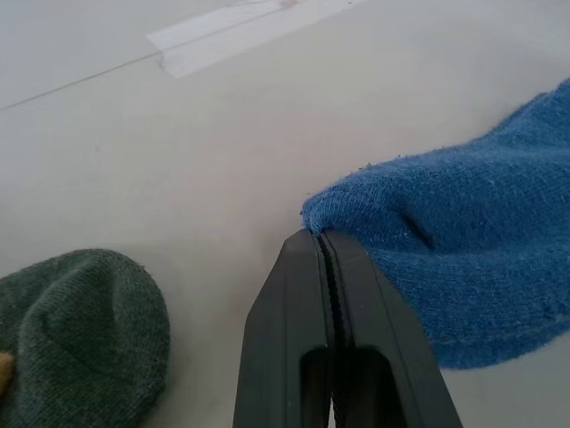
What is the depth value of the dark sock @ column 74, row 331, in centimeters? 10.0 cm
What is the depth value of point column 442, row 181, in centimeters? 10.3 cm
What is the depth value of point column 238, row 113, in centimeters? 18.0 cm
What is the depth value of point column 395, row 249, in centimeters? 10.1 cm
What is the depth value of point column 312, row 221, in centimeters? 9.5 cm
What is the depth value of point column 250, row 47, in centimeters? 21.9 cm
